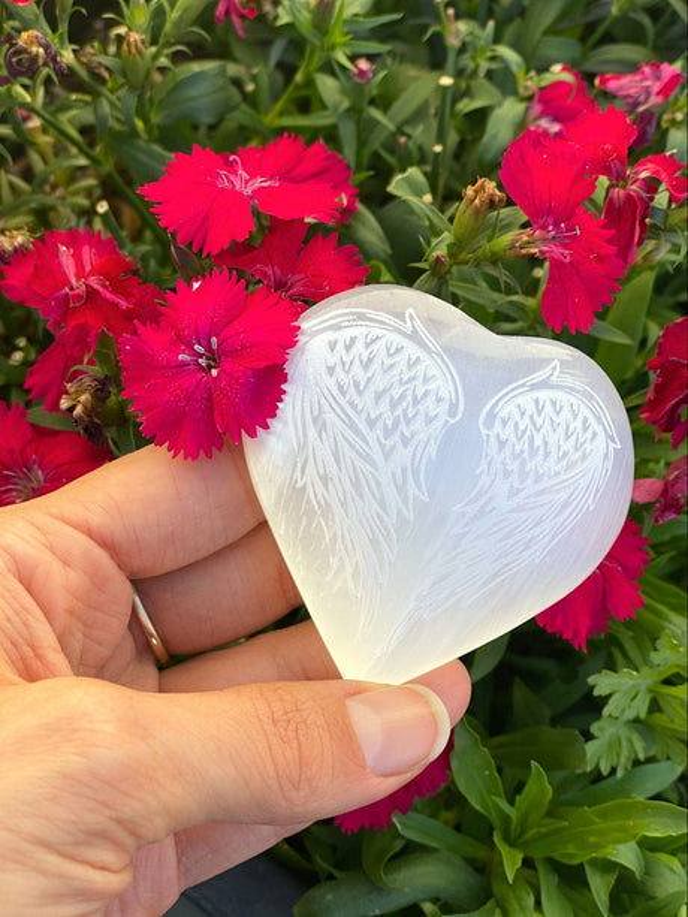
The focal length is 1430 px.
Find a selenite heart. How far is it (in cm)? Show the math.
Pixel: (437, 479)
Opposite edges: (353, 676), (494, 335)
Span in pixels = sqrt((494 - 353)^2 + (676 - 335)^2) = 369 px
Physical span: about 5.7 cm
Distance from the camera = focal length * physical span / span in pixels = 1430 * 5.7 / 369 = 22.1 cm
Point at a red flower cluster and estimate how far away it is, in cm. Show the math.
Pixel: (217, 311)
Opposite edges: (175, 452), (295, 138)
Span in pixels = sqrt((295 - 175)^2 + (452 - 138)^2) = 336 px
Physical span: about 5.3 cm
Distance from the camera = focal length * physical span / span in pixels = 1430 * 5.3 / 336 = 22.6 cm
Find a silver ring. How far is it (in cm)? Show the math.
Pixel: (150, 630)
Opposite edges: (132, 587), (166, 664)
Span in pixels = sqrt((166 - 132)^2 + (664 - 587)^2) = 84 px
Physical span: about 1.6 cm
Distance from the camera = focal length * physical span / span in pixels = 1430 * 1.6 / 84 = 27.2 cm
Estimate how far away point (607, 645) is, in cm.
29.9
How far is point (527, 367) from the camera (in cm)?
22.1
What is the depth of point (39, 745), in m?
0.199
